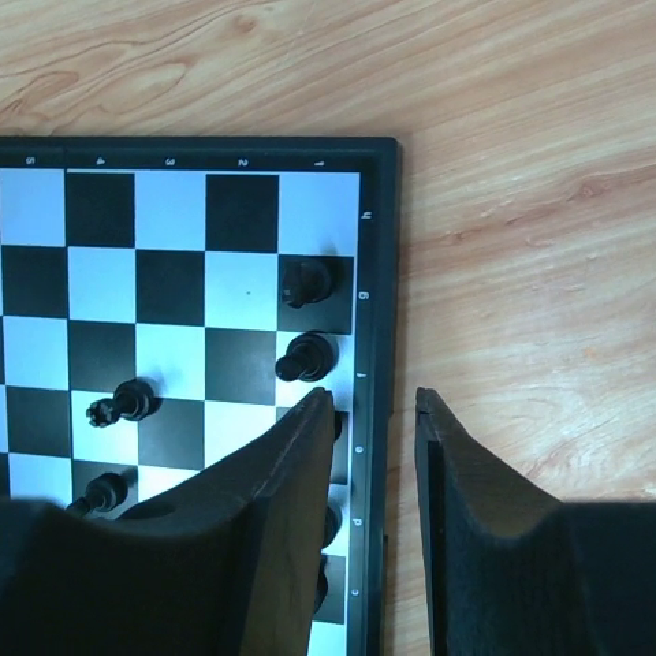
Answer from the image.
hand lateral shift for the board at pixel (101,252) (mm) = left 120
the board distance to camera (mm) = 250
